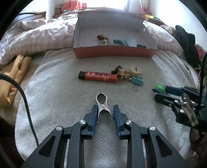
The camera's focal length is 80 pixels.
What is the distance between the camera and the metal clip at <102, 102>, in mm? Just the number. 137
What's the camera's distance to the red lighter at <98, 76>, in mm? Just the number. 160
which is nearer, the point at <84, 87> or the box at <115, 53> point at <84, 87>
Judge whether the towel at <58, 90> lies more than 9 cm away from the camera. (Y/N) Y
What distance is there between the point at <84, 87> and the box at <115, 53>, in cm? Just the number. 14.0
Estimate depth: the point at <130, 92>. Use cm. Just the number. 15.3
